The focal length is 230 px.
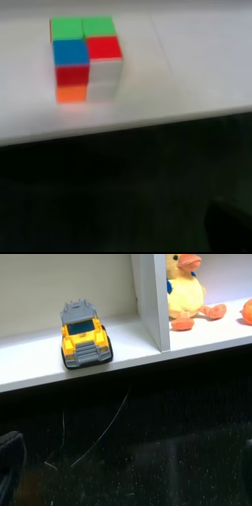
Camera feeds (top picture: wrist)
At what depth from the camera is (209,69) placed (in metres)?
0.270

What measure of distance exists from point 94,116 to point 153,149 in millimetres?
120

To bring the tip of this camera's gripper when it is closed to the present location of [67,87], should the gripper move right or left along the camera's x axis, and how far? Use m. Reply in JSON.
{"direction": "left", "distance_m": 0.036}

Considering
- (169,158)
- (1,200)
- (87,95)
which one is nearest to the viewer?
(87,95)

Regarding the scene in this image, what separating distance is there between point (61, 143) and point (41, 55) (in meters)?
0.106

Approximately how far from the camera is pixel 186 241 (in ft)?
0.846

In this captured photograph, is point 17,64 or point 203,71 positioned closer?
point 17,64

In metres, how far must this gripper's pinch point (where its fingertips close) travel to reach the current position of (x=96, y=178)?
0.173

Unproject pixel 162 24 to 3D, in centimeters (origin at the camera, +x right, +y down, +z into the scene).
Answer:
(4.4, -12.6, 29.1)

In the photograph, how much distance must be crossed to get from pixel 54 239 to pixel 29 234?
26mm

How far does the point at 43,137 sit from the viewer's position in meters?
0.188

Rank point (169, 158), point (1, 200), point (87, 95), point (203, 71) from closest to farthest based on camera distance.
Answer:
point (87, 95)
point (1, 200)
point (203, 71)
point (169, 158)

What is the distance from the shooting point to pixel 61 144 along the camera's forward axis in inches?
10.81

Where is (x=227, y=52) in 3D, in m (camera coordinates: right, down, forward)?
(0.120, -0.088, 0.292)

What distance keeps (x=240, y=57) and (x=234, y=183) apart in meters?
0.155

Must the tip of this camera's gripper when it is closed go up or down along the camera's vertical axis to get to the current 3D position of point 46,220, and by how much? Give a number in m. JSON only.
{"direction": "down", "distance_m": 0.070}

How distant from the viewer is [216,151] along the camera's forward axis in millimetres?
322

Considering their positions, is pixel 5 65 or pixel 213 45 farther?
pixel 213 45

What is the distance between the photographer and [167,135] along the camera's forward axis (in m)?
0.316

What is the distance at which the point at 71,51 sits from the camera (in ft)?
0.565

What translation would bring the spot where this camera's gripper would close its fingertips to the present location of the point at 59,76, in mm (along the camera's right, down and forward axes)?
(-39, -70, 74)

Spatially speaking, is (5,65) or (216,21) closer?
(5,65)

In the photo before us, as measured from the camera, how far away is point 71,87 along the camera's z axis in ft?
0.618

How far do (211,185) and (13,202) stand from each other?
0.236m

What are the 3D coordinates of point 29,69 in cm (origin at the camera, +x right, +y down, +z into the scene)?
(-9.5, -5.5, 21.5)

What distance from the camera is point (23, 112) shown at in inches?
7.54

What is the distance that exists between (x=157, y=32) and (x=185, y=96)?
0.094 meters
